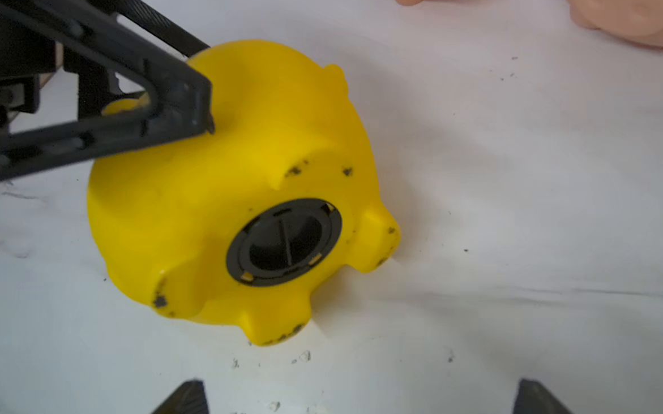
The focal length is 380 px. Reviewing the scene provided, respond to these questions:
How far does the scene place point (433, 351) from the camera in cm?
15.9

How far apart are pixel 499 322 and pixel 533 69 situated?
0.12 metres

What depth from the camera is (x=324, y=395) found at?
0.17 m

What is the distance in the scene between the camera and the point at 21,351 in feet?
0.86

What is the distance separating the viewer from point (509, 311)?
153 millimetres

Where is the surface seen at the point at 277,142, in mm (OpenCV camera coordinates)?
(-16, -18, 116)

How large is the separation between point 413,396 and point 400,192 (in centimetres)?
8.7

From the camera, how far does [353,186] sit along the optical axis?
0.441ft

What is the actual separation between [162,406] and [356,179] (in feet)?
0.27

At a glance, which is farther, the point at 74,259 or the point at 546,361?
the point at 74,259

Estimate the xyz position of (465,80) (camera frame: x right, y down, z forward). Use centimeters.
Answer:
(7.4, -6.6, 20.2)

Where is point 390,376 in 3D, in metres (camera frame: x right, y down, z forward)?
(0.026, 0.067, 0.163)

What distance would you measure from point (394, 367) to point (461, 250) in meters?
0.06

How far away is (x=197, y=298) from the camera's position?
12.6 centimetres

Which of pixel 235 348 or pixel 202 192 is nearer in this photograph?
pixel 202 192

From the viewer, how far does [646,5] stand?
125mm

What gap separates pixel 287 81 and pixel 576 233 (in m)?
0.13

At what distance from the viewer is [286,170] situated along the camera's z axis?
11.4cm

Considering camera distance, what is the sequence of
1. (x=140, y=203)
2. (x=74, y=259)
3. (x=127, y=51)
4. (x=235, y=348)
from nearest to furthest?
(x=127, y=51) < (x=140, y=203) < (x=235, y=348) < (x=74, y=259)

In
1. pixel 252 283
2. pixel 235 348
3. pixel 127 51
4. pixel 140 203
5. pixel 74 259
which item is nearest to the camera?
pixel 127 51

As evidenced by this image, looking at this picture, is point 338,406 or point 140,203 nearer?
point 140,203

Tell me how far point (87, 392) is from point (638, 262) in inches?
11.00

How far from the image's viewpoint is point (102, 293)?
251 millimetres
